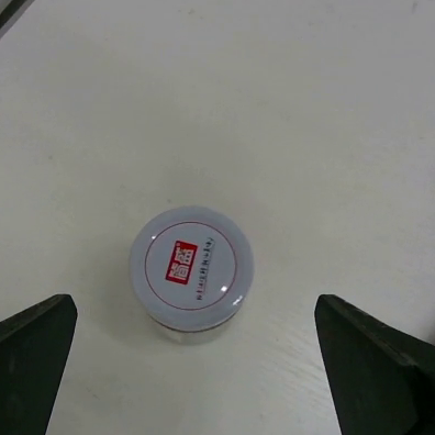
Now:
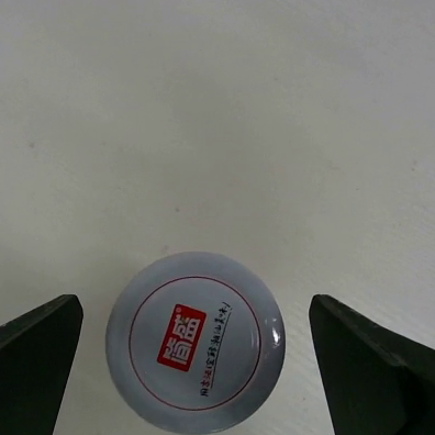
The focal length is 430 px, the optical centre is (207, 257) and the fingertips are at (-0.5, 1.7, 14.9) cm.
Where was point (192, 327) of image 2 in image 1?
[188, 255]
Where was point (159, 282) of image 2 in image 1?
[164, 227]
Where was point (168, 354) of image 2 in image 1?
[172, 273]
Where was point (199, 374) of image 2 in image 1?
[195, 285]
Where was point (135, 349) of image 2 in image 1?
[149, 272]
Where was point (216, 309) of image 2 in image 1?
[204, 242]
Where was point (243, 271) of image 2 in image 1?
[222, 217]
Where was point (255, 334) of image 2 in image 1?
[232, 258]
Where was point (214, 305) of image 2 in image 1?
[203, 240]
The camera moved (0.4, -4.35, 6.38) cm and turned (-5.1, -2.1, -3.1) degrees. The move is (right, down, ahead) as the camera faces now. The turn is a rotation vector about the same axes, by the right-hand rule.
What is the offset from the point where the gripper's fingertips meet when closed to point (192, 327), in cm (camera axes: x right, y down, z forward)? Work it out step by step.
Match in image 1: (188, 255)
Lens distortion: small
Without the rotation = (188, 255) rotated by (5.1, 2.1, 3.1) degrees = (205, 216)
Disparity in y = 216 - 327 = -111 px
Pixels from centre = 216 - 257 = -41 px
Depth = (focal length · move down - pixels from centre · move ahead) / disparity = (430 · (-4.35) - (-41) · 6.38) / (-111) = (-1870.5 - (-261.58)) / (-111) = -1608.92 / (-111) = 14.5 cm
Right of the camera = (x - centre x) · depth / focal length = (192 - 207) · 14.5 / 430 = -0.5 cm
Down from the camera = (y - centre y) · depth / focal length = (327 - 257) · 14.5 / 430 = 2.4 cm
From the fingertips = (right, down, depth) - fingertips = (-0.5, 2.4, 14.5) - (-0.5, 1.7, 14.9) = (0.0, 0.7, -0.4) cm
If I closed now, would that point be between the fingertips? yes
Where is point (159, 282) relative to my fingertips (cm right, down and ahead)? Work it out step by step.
Match in image 1: (164, 227)
Lens distortion: small
Without the rotation = (164, 227) rotated by (5.1, 2.1, 3.1) degrees = (182, 186)
Disparity in y = 186 - 282 = -96 px
Pixels from centre = 186 - 257 = -71 px
Depth = (focal length · move down - pixels from centre · move ahead) / disparity = (430 · (-4.35) - (-71) · 6.38) / (-96) = (-1870.5 - (-452.98)) / (-96) = -1417.52 / (-96) = 14.8 cm
Right of the camera = (x - centre x) · depth / focal length = (159 - 207) · 14.8 / 430 = -1.7 cm
Down from the camera = (y - centre y) · depth / focal length = (282 - 257) · 14.8 / 430 = 0.9 cm
From the fingertips = (right, down, depth) - fingertips = (-1.7, 0.9, 14.8) - (-0.5, 1.7, 14.9) = (-1.2, -0.8, -0.1) cm
If I closed now, would that point be between the fingertips? maybe
